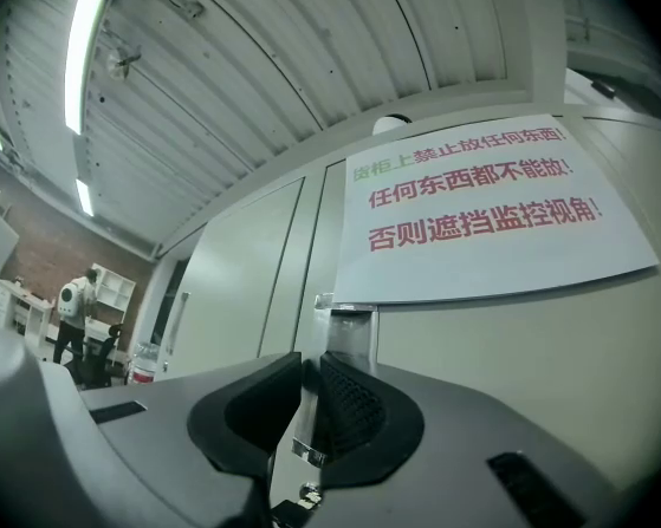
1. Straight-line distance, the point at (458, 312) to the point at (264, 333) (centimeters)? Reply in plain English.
Straight-line distance, the point at (458, 312) to the point at (264, 333): 11.7 centimetres.
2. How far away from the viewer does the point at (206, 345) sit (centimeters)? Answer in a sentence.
The camera sees the point at (206, 345) at a depth of 14.9 centimetres.
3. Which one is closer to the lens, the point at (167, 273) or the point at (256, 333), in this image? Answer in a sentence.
Of the point at (167, 273) and the point at (256, 333), the camera is closer to the point at (256, 333).
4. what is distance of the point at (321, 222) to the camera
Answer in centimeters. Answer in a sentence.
The point at (321, 222) has a depth from the camera of 14.0 centimetres.
